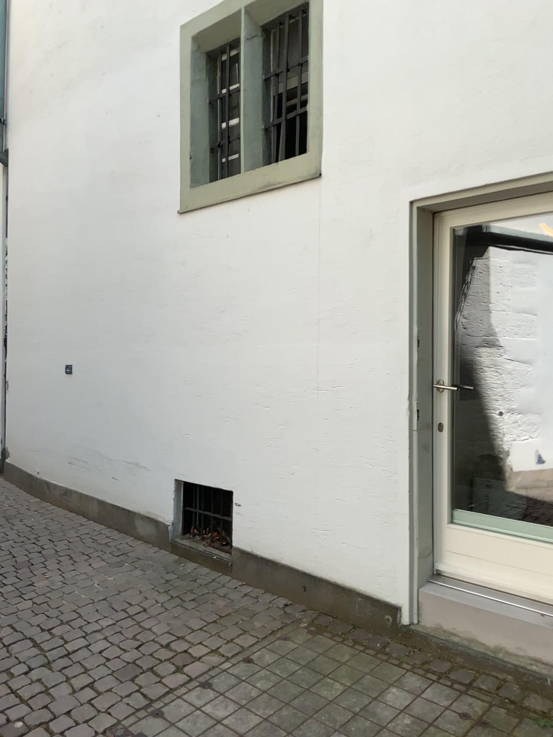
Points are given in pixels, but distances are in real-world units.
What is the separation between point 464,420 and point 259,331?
4.73 ft

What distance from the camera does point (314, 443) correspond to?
3375mm

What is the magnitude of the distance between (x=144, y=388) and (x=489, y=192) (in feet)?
9.11

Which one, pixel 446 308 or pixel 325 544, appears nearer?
pixel 446 308

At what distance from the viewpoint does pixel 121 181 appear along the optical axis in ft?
15.6

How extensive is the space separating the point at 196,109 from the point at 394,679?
12.2 ft

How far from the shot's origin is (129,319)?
15.2 ft

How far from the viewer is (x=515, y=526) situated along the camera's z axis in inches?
114

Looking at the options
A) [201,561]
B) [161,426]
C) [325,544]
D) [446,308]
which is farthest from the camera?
[161,426]

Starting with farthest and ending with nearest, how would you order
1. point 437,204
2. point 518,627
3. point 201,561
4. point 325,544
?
point 201,561
point 325,544
point 437,204
point 518,627

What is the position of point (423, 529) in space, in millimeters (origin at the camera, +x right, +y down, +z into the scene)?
(730, 818, 3070)

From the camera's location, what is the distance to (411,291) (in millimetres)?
3025

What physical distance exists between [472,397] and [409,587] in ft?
4.61

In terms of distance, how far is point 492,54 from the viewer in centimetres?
267

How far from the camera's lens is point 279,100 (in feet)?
12.5

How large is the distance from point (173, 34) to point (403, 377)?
3025 mm

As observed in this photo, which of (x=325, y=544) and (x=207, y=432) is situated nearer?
(x=325, y=544)

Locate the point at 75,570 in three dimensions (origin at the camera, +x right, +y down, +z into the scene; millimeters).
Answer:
(-1299, 1306, 3928)

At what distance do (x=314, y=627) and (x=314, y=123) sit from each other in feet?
8.87

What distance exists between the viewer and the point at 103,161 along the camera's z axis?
16.2ft

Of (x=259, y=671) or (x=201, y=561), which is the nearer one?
(x=259, y=671)

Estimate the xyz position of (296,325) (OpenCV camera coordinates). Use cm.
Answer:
(11, -23, 347)

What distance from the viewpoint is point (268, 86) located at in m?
3.84
